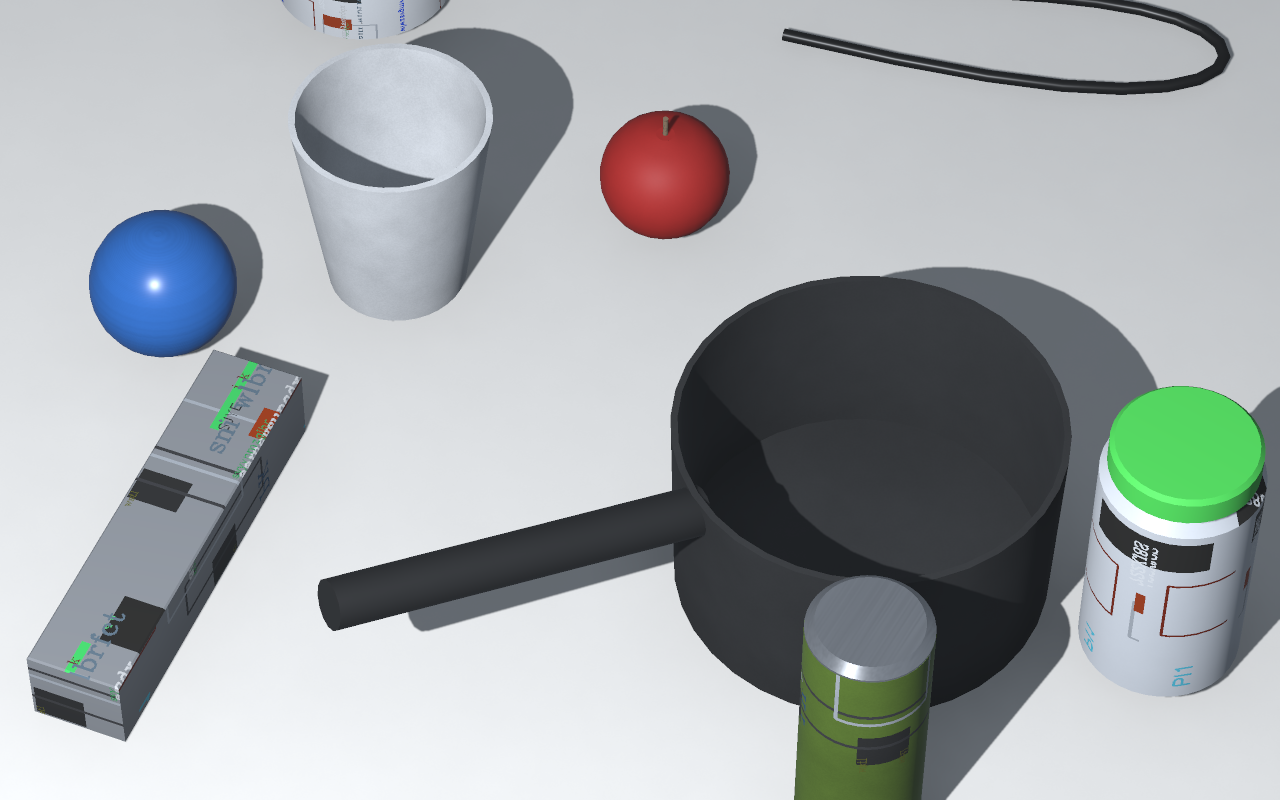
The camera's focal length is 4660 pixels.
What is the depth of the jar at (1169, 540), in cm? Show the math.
Physical size: about 6.9 cm
Edges: (1090, 530), (1255, 551)
Size in pixels = sqrt((1255 - 1090)^2 + (551 - 530)^2) = 166 px
Depth = focal length * physical size / size in pixels = 4660 * 6.9 / 166 = 193.7 cm
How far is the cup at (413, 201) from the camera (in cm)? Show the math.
Physical size: about 12.5 cm
Edges: (370, 45), (442, 307)
Size in pixels = sqrt((442 - 370)^2 + (307 - 45)^2) = 272 px
Depth = focal length * physical size / size in pixels = 4660 * 12.5 / 272 = 214.2 cm
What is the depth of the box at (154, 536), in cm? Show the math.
Physical size: about 5.5 cm
Edges: (114, 513), (221, 575)
Size in pixels = sqrt((221 - 114)^2 + (575 - 513)^2) = 124 px
Depth = focal length * physical size / size in pixels = 4660 * 5.5 / 124 = 206.7 cm
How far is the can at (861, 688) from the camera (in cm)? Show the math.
Physical size: about 5.2 cm
Edges: (800, 685), (930, 693)
Size in pixels = sqrt((930 - 800)^2 + (693 - 685)^2) = 130 px
Depth = focal length * physical size / size in pixels = 4660 * 5.2 / 130 = 186.4 cm
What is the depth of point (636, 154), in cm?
213.2
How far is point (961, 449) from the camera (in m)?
2.084
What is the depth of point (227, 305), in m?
2.094
